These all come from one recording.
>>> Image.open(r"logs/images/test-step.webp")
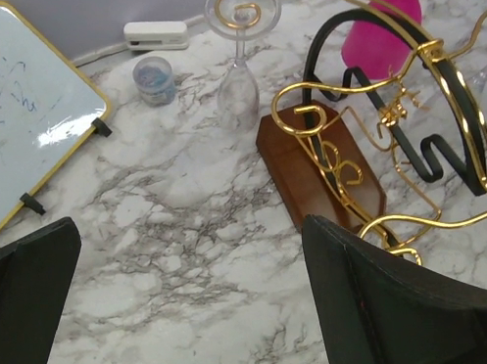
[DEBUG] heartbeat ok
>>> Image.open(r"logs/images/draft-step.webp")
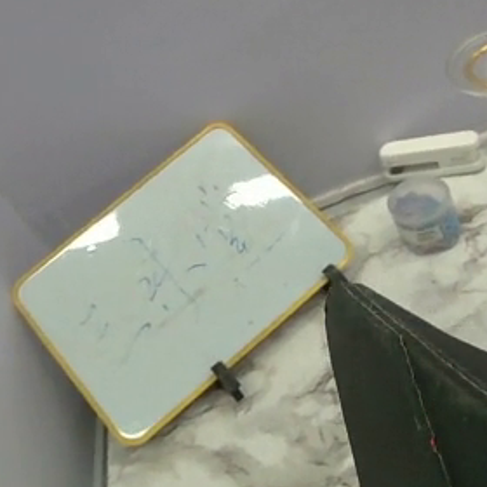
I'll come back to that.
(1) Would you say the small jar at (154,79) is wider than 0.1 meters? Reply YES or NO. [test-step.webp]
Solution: NO
